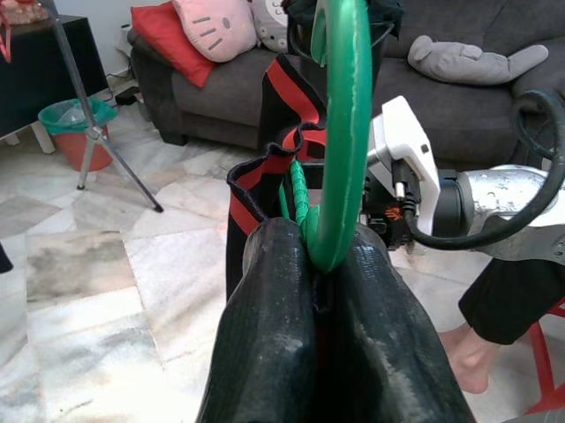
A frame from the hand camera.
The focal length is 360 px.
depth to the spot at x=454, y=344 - 79 cm
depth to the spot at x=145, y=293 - 107 cm
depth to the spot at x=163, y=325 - 99 cm
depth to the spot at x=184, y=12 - 138 cm
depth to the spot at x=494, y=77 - 118 cm
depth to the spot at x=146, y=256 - 118 cm
